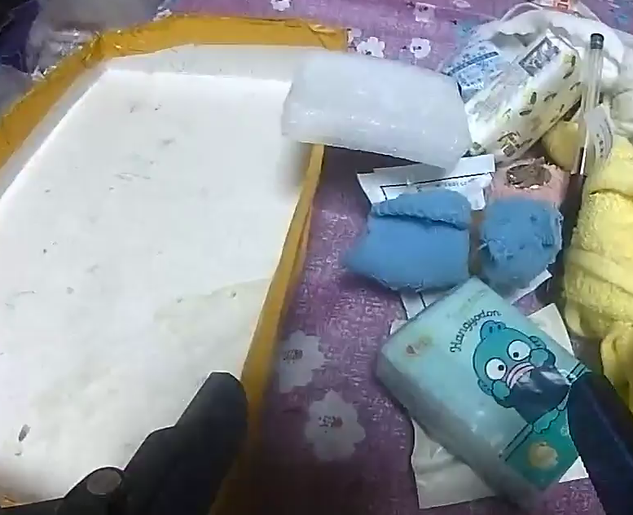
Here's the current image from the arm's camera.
Give me the depth of the point at (456, 493). Answer in centimetres. Just the number.
15.2
The point at (547, 358) is how far from the camera (centimetres)? Just the number.
15.8
How far from the camera would you say the point at (565, 359) is (centimetres)? Just the number.
15.9
Report the point-to-point distance between the point at (203, 256) and the point at (547, 358). Answer in centimetres. Just the number.
14.6
How far off is the point at (203, 256) from whoever took this picture (centimetres)? Just the number.
21.9
quick q: the point at (393, 11) farther from cam than the point at (349, 295)?
Yes
Find the distance between the point at (150, 208) and the camera. Answer in centimetres. Just the number.
24.1
Now find how far the point at (349, 295) is from the point at (456, 493). Answer in centimetres. Just the number.
9.3
